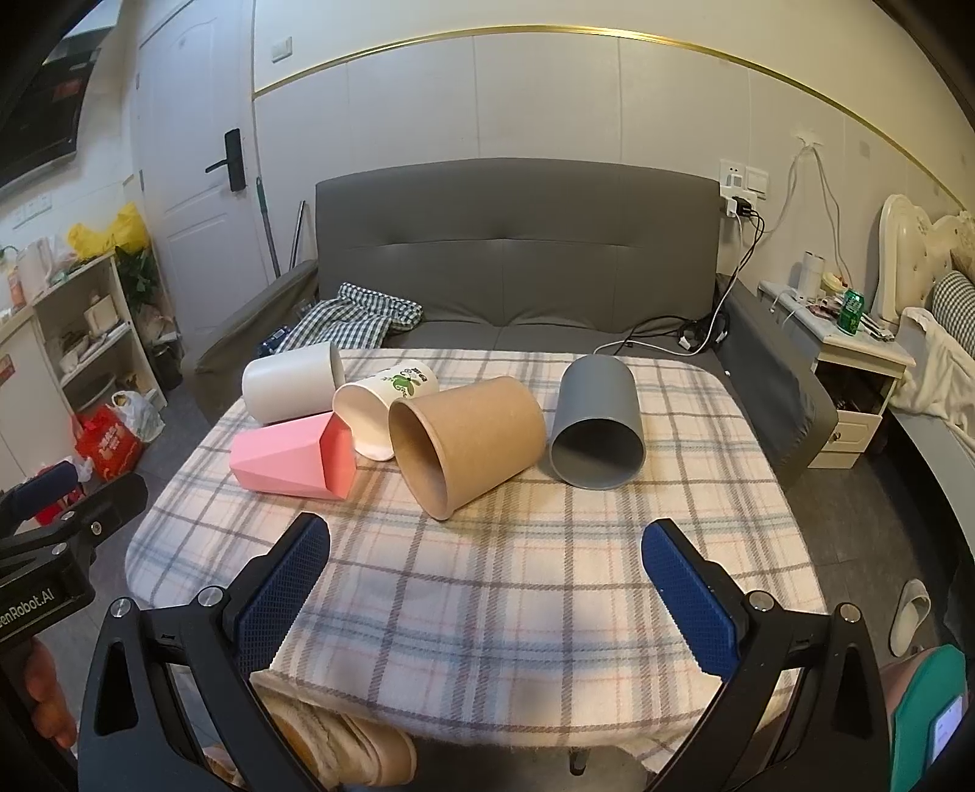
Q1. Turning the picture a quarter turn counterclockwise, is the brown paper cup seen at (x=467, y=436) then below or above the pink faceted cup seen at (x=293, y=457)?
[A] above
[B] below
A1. [A]

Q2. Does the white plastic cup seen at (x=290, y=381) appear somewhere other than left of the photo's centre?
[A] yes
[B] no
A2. [B]

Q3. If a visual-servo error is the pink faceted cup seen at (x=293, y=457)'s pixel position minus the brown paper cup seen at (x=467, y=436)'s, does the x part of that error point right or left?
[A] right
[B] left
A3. [B]

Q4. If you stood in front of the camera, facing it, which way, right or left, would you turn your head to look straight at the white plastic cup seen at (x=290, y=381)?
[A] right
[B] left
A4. [A]

